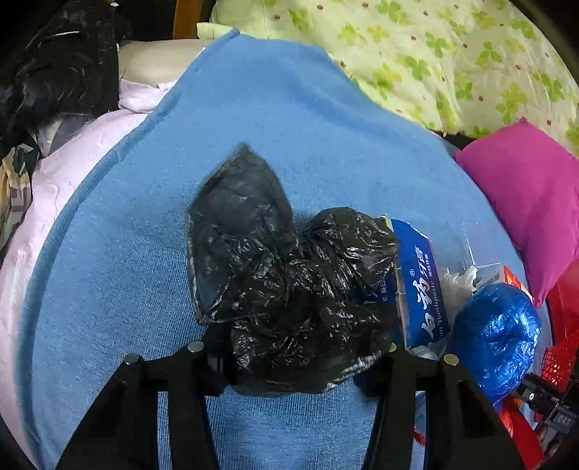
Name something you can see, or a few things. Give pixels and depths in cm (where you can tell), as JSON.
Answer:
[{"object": "crumpled black plastic bag", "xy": [290, 289], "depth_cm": 8.2}, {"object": "blue toothpaste box", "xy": [420, 282], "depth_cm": 11.4}, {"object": "green clover quilt", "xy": [452, 54]}, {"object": "balled blue bag", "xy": [496, 333]}, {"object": "red mesh basket", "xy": [561, 358]}, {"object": "pink pillow", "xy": [525, 210]}]

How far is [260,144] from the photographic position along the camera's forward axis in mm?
199

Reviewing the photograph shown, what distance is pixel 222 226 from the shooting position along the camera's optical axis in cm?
8.4

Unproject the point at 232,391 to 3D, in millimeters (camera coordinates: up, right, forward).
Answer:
(-72, -28, 93)

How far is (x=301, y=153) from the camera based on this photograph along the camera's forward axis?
0.205m

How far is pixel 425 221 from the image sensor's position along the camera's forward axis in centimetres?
20.0

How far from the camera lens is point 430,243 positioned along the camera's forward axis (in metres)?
0.139

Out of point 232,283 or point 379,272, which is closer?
point 232,283

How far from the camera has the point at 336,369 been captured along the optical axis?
0.224 feet

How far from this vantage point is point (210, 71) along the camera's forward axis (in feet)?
0.796

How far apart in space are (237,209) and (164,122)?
211 millimetres

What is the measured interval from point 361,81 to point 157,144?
1.856 feet

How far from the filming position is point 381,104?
45.5cm

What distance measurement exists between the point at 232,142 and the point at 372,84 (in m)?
0.534

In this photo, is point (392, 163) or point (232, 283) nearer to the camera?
point (232, 283)

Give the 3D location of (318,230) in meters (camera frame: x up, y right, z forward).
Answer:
(0.008, 0.014, 0.107)

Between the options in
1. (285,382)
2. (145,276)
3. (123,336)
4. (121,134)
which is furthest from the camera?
(121,134)

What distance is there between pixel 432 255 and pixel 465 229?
0.151 m
